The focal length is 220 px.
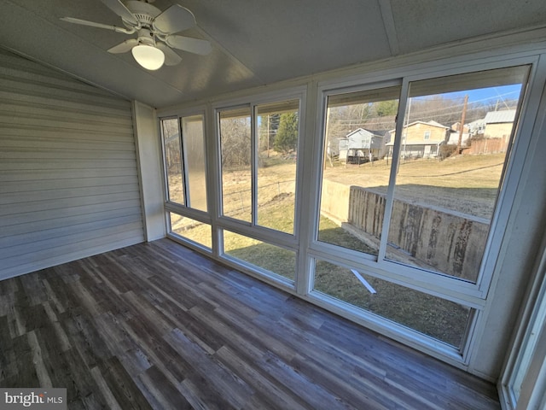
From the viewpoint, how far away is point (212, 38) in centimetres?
195

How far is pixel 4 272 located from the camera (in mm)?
2973

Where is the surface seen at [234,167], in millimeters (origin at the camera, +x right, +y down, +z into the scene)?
(-578, -552, 3221)

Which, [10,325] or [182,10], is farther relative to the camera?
[10,325]

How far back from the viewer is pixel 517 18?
1270mm

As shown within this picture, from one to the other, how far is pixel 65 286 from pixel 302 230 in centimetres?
319

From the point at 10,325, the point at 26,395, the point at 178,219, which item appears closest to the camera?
the point at 26,395

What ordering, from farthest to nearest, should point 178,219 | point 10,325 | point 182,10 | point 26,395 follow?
1. point 178,219
2. point 10,325
3. point 26,395
4. point 182,10

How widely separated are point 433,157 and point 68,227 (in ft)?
16.1

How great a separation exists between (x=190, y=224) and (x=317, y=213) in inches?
111

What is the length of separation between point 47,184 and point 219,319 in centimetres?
325

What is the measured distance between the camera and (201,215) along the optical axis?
148 inches

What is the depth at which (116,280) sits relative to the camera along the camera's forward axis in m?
3.00

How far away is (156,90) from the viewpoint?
3264mm

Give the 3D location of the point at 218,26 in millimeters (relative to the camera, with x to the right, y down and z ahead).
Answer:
(-454, -1490, 1812)

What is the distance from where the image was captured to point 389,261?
2.04 metres

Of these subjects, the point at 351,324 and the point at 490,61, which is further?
the point at 351,324

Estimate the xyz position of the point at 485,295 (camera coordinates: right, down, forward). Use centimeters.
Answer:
(162, 69, 166)

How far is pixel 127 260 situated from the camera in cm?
360

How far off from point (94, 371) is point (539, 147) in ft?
11.7

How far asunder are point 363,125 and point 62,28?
311cm

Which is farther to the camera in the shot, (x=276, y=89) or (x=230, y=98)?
(x=230, y=98)

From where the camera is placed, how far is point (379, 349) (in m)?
1.99
